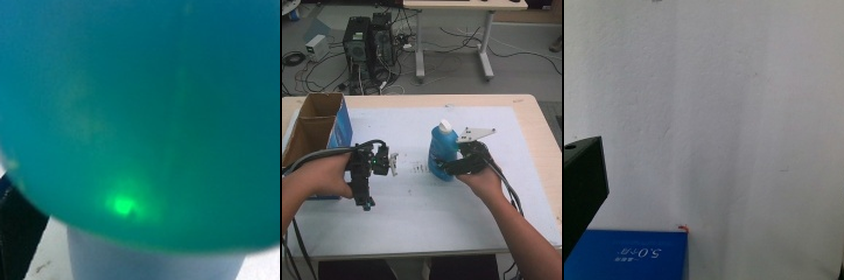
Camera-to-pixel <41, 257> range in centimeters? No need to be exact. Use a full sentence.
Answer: Along the camera's viewing axis, pixel <41, 257> is 16 centimeters out.
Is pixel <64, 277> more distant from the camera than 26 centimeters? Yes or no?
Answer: no
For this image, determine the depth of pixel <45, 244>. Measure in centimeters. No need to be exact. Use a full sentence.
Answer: The camera sees pixel <45, 244> at a depth of 17 centimeters.
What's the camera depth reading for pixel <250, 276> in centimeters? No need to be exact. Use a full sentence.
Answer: The z-distance from the camera to pixel <250, 276> is 16 centimeters.
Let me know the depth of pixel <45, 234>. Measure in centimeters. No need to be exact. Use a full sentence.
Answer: The depth of pixel <45, 234> is 17 centimeters.
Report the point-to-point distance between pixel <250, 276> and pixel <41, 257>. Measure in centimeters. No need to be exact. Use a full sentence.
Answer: As the crow flies, pixel <250, 276> to pixel <41, 257> is 11 centimeters.
